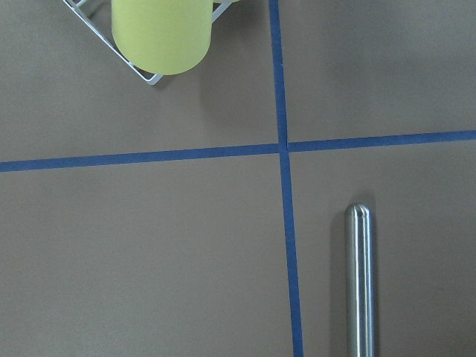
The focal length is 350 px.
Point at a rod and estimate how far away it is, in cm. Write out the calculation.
Position in the image: (359, 249)
Edges: (347, 280), (372, 279)
Span in pixels = √((372 − 347)² + (280 − 279)²) = 25 px
Physical span ≈ 2.4 cm
Depth = focal length × physical span ÷ span in pixels = 350 × 2.4 ÷ 25 = 33.6 cm
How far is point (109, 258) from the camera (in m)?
0.347
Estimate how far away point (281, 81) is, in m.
0.349
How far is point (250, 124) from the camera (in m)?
0.349
